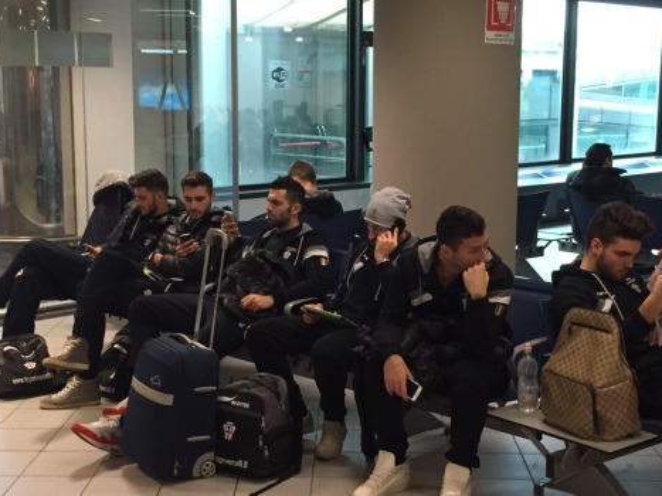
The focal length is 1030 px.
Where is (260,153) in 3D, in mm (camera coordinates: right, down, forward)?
(-697, -927, 10187)

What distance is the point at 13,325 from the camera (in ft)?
18.8

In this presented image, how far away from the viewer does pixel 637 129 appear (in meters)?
14.7

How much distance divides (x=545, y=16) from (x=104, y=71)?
682cm

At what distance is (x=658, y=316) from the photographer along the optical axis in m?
3.62

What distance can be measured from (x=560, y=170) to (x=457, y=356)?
9614 millimetres

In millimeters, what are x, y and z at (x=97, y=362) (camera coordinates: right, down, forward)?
(-1204, 587, 5341)

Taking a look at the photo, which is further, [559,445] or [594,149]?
[594,149]

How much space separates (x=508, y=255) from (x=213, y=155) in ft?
9.88

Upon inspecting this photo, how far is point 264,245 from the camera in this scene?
5086 millimetres

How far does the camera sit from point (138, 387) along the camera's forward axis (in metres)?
4.24

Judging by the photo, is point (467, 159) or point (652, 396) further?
point (467, 159)

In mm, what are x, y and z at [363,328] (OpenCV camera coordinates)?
(134, 330, 4264)

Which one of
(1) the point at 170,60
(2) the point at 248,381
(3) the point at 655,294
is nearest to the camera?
(3) the point at 655,294

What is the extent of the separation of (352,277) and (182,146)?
3.74 metres

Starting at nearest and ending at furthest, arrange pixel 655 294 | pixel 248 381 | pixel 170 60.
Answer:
1. pixel 655 294
2. pixel 248 381
3. pixel 170 60

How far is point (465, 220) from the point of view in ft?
12.6

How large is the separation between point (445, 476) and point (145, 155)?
478 cm

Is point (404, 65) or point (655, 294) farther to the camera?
point (404, 65)

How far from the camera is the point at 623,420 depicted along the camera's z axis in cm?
350

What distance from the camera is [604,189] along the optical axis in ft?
28.0

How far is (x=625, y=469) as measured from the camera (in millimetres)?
4347

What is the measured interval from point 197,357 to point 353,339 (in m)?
0.68
